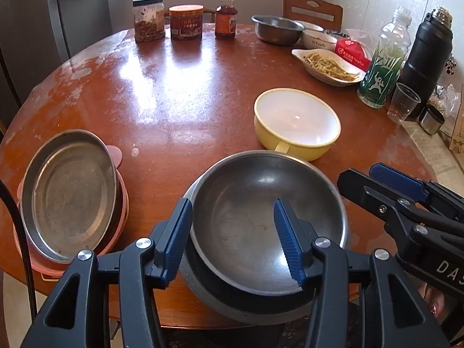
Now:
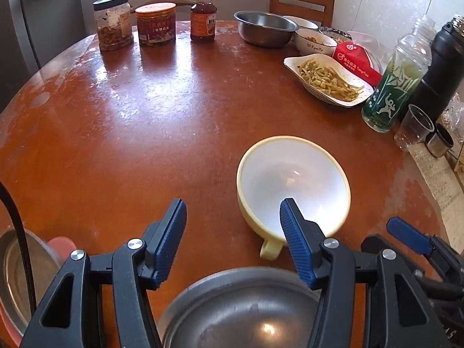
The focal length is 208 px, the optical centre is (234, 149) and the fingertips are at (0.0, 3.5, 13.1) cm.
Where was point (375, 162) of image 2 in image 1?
[368, 126]
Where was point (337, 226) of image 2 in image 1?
[326, 143]
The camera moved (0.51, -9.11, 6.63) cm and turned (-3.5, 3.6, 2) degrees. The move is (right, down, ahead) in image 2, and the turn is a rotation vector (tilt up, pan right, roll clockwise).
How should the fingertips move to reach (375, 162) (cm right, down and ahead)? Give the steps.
In image 1: (368, 126)
Lens distortion: too large to triangulate
Depth by eye: about 27.1 cm
Right of the camera: about 22.0 cm
Down from the camera: about 2.1 cm
From the fingertips = (right, down, depth) - fingertips = (22.0, 2.1, 27.1) - (0.0, 3.5, 13.1) = (22.0, -1.4, 14.0) cm
Is that point where the fingertips would close? no
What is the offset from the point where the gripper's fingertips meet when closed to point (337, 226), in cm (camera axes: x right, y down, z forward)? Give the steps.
In image 1: (326, 143)
Lens distortion: too large to triangulate
Depth by eye: about 15.7 cm
Right of the camera: about 9.0 cm
Down from the camera: about 6.7 cm
From the fingertips = (right, down, depth) - fingertips = (9.0, 6.7, 15.7) - (0.0, 3.5, 13.1) = (9.0, 3.2, 2.6) cm
Is that point where the fingertips would close? no
